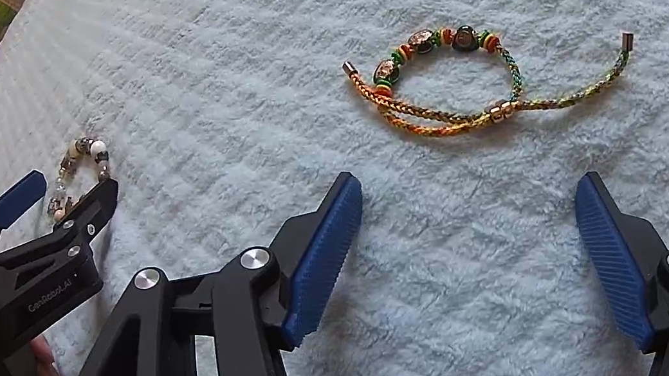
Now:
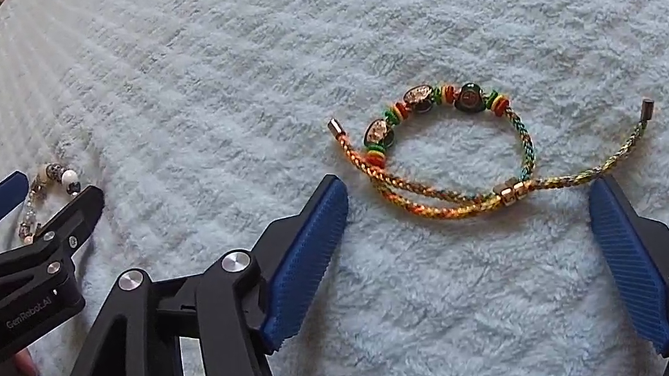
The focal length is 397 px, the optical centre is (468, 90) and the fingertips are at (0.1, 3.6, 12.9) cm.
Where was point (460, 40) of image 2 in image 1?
out of view
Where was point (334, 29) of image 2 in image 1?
out of view
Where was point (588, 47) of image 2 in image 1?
out of view
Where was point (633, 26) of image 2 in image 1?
out of view
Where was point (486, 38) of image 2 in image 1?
out of view
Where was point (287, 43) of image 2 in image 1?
[305, 8]
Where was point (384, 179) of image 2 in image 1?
[390, 105]
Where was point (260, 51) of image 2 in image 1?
[280, 17]
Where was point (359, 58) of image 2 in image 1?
[369, 14]
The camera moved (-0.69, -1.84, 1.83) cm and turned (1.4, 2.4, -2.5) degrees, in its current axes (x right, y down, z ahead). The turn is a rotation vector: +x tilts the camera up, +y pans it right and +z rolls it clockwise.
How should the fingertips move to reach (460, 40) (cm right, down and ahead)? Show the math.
Match in image 1: out of view, so can't triangulate
Depth ≈ 14.3 cm
Right of the camera = (x - centre x) × depth / focal length = (460 - 468) × 14.3 / 397 = -0.3 cm
Down from the camera = (y - centre y) × depth / focal length = (40 - 90) × 14.3 / 397 = -1.8 cm
From the fingertips = (right, down, depth) - fingertips = (-0.3, -1.8, 14.3) - (0.1, 3.6, 12.9) = (-0.4, -5.4, 1.4) cm
Is that point where the fingertips would close? no
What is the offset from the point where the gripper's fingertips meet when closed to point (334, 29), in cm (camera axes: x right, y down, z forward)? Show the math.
Match in image 1: out of view, so can't triangulate
Depth ≈ 15.2 cm
Right of the camera ≈ -5.4 cm
Down from the camera ≈ -2.4 cm
From the fingertips = (right, down, depth) - fingertips = (-5.4, -2.4, 15.2) - (0.1, 3.6, 12.9) = (-5.5, -6.0, 2.3) cm
Is that point where the fingertips would close? no
